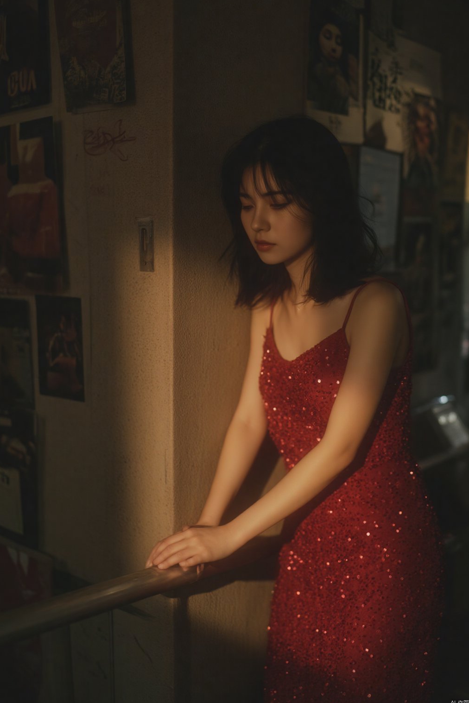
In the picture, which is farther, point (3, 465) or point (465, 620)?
point (465, 620)

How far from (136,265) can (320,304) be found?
40 centimetres

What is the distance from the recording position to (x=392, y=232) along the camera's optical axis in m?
2.10

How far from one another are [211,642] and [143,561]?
26 centimetres

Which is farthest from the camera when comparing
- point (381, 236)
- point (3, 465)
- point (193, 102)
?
point (381, 236)

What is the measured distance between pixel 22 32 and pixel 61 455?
970 millimetres

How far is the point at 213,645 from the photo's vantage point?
144 cm

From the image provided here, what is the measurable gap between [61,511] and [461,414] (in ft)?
6.12

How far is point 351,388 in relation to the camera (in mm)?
1183

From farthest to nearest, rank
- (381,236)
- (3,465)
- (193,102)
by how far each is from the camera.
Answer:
(381,236), (3,465), (193,102)

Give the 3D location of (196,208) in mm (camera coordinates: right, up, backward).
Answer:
(-78, 294, -1286)

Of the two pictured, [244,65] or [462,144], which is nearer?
[244,65]

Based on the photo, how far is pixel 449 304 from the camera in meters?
2.46

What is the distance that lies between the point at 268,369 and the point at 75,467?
518 millimetres

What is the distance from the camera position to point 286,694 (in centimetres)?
142

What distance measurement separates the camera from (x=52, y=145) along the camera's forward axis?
1.37 metres

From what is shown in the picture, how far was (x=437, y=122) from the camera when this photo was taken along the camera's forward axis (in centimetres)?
223

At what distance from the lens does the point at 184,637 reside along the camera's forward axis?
1.35 m

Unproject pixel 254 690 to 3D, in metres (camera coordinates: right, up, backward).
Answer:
(0.05, -0.85, -1.56)

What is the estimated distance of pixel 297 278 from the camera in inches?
54.2

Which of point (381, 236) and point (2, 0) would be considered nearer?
point (2, 0)

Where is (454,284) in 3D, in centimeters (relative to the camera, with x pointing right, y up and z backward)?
(87, 26, -247)

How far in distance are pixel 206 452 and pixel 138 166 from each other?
2.06 ft
